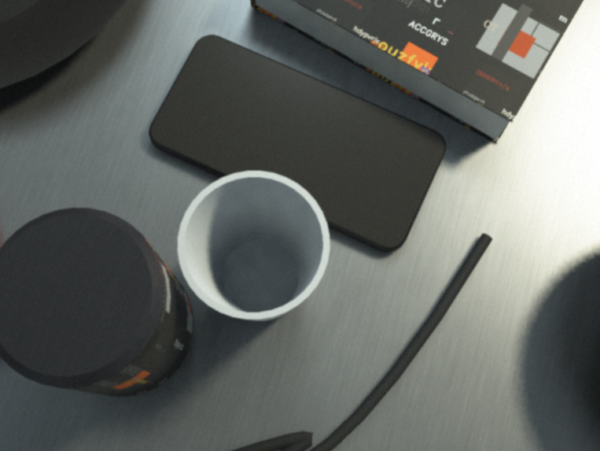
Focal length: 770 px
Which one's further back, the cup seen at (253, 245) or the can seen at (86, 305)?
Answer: cup
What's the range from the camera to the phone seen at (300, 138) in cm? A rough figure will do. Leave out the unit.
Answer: 44
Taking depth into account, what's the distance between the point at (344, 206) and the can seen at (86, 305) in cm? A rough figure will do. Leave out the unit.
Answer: 17
